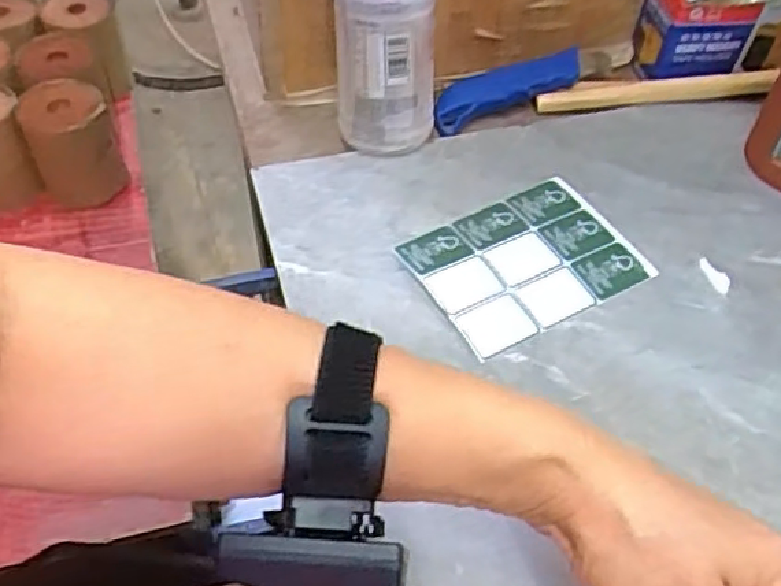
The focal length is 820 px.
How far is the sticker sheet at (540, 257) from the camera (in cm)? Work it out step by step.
Edge pixels: (395, 248), (656, 275)
Actual size parallel to the image plane ≈ 16.6 cm
Apparent size = √((656 − 395)² + (275 − 248)²) = 262 px
Depth = focal length × actual size ÷ apparent size = 820 × 16.6 ÷ 262 = 52.0 cm
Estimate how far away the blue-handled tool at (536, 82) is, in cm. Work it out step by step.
Edge pixels: (435, 121), (615, 47)
Actual size parallel to the image plane ≈ 14.9 cm
Apparent size = √((615 − 435)² + (121 − 47)²) = 195 px
Depth = focal length × actual size ÷ apparent size = 820 × 14.9 ÷ 195 = 62.7 cm
